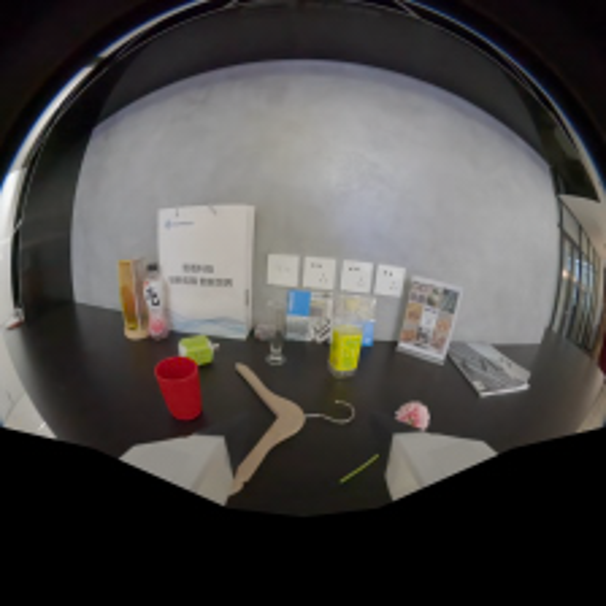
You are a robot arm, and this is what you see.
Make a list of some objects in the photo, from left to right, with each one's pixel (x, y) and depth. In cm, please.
- clear plastic bottle: [152, 285]; 51.5 cm
- red cup: [177, 377]; 34.7 cm
- green box: [201, 350]; 46.6 cm
- white paper bag: [206, 255]; 54.6 cm
- clear glass: [277, 312]; 52.6 cm
- wooden clothes hanger: [290, 420]; 34.9 cm
- yellow bottle: [347, 339]; 45.8 cm
- pink flower: [412, 412]; 33.6 cm
- photo display stand: [431, 312]; 56.4 cm
- gray magazine: [488, 369]; 49.3 cm

